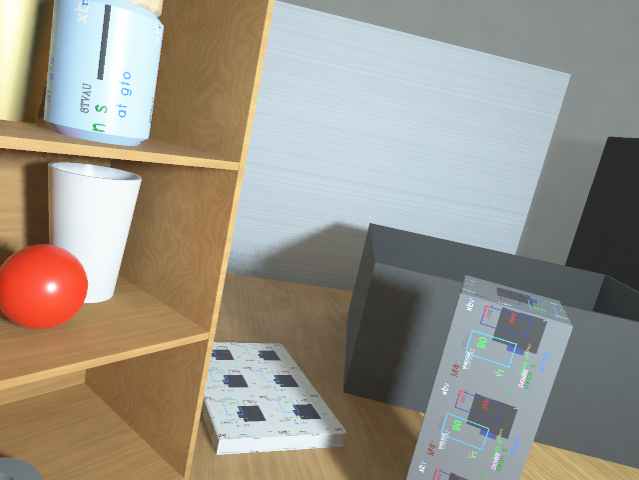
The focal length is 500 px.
In camera coordinates, the ball at pixel [41, 286] has a depth of 295 mm.
The depth of the book at pixel [264, 402] exceeds that of the cup at pixel [92, 219] by 171 mm.
Comparing the spot at [282, 432] and the spot at [439, 229], the more distant object is the spot at [439, 229].
distance from the spot at [282, 432] to the cup at pixel [92, 219] is roughly 273 mm
The distance from the camera to the spot at [131, 404] comes out to 447 mm.
Along the camera's viewing axis, the spot at [489, 75] is 1050 mm out.
Of the pair the spot at [554, 387] and the spot at [516, 149], the one farther out is the spot at [516, 149].
Going straight from the ball at pixel [41, 286] to the book at pixel [264, 402] covers 295 mm.
